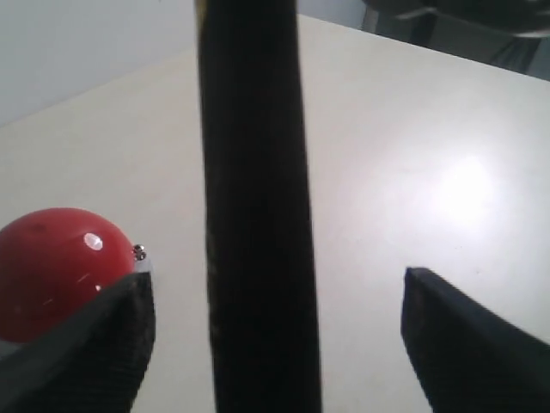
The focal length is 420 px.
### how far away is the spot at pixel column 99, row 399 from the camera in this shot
8.7cm

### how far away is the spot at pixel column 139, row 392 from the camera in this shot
24.8cm

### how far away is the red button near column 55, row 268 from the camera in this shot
22.5cm

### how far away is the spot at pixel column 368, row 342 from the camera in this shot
28.7cm

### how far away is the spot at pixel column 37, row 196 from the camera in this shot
36.8cm

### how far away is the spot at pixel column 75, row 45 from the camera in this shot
49.8cm

